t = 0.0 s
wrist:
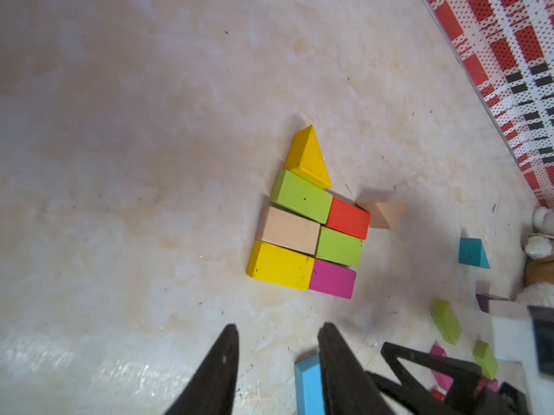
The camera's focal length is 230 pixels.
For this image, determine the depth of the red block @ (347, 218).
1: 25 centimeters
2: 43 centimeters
1

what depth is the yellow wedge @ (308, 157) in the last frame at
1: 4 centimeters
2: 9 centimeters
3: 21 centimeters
3

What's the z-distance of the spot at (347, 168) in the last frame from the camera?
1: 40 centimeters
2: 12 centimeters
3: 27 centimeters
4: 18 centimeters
3

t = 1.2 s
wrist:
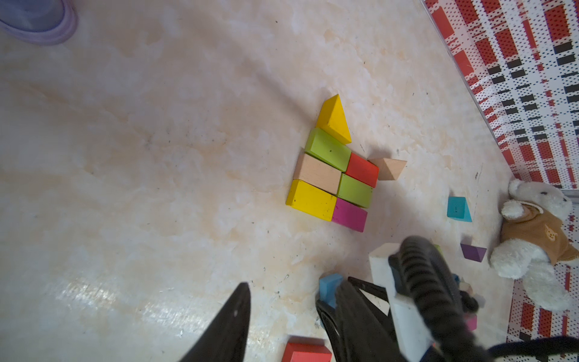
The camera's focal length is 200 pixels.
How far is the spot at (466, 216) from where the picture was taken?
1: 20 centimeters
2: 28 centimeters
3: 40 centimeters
3

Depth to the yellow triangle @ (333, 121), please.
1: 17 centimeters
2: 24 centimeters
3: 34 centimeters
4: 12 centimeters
2

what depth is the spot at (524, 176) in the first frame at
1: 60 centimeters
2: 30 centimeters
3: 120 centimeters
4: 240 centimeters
1

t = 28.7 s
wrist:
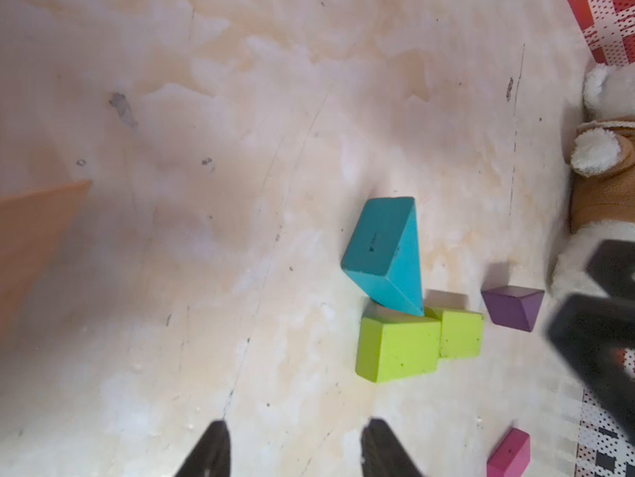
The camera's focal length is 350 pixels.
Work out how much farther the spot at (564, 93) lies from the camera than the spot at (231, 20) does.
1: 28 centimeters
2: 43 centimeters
1

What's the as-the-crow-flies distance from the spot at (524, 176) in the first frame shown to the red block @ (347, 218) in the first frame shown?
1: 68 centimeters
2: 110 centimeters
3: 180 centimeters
1

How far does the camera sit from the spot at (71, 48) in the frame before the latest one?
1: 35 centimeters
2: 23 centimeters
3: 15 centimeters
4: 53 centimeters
3

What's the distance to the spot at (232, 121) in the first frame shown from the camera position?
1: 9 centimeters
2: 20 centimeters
2

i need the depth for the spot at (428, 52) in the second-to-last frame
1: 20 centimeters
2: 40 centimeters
2

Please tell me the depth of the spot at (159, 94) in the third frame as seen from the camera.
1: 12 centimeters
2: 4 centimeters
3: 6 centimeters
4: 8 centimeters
1

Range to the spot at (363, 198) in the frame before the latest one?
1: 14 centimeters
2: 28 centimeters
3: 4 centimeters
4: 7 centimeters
2

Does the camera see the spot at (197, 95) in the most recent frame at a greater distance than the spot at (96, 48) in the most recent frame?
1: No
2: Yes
2

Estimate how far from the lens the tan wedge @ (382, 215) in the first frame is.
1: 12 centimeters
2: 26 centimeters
2

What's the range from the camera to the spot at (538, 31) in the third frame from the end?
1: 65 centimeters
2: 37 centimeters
2

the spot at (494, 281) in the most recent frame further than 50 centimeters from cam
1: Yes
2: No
2

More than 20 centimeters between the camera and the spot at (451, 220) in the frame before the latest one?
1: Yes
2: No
1

